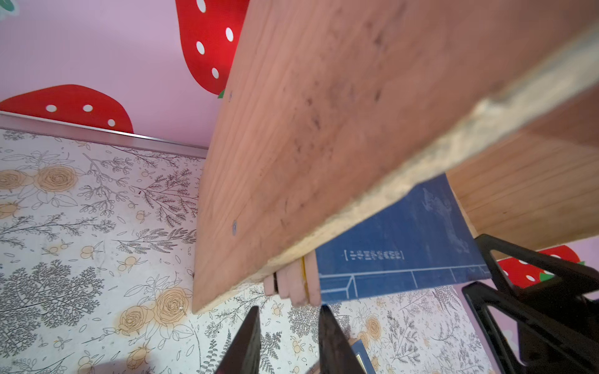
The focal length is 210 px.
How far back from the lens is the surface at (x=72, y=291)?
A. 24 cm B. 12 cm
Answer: A
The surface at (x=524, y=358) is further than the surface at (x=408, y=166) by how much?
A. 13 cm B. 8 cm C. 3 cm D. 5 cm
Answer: A
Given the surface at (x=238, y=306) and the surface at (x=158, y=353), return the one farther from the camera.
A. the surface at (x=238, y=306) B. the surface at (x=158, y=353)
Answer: A
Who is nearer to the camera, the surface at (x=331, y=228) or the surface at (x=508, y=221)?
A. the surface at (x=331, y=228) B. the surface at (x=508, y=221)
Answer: A
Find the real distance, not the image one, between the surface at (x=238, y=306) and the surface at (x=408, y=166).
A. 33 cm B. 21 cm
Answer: A
